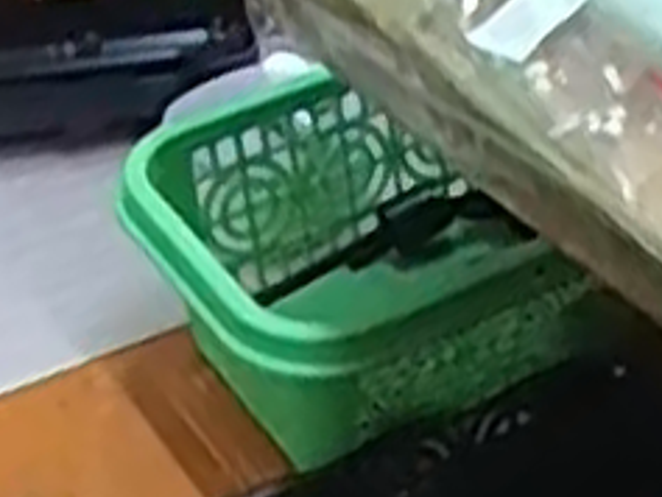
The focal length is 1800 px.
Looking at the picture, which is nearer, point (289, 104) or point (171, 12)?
point (289, 104)

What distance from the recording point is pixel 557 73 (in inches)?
12.06

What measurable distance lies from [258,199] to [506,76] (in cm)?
15.7

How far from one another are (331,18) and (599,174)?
76 millimetres

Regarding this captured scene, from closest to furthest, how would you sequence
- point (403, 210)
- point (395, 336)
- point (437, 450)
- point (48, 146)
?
1. point (395, 336)
2. point (437, 450)
3. point (403, 210)
4. point (48, 146)

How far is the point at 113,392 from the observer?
0.451 m

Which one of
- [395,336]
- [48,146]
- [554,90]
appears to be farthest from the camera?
[48,146]

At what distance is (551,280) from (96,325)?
5.18 inches

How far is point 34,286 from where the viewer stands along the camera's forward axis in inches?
18.98

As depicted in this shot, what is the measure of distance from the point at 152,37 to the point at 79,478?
0.585ft

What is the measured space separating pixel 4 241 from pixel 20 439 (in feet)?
0.259

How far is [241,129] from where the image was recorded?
445 mm

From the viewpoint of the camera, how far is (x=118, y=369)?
1.504 ft

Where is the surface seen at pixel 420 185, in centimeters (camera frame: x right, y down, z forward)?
(2.3, -1.7, 47.5)

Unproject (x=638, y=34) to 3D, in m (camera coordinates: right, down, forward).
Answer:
(0.051, -0.036, 0.303)

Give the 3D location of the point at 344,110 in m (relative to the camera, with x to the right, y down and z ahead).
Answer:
(0.004, -0.035, 0.457)

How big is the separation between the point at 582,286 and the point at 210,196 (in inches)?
3.74

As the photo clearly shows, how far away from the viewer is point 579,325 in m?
0.428

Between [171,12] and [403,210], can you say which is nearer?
[403,210]

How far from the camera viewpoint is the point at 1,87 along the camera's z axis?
1.786ft

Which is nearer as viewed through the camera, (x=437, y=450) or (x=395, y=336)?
(x=395, y=336)

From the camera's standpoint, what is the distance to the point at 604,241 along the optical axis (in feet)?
0.950

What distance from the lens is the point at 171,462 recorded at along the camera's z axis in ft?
1.442
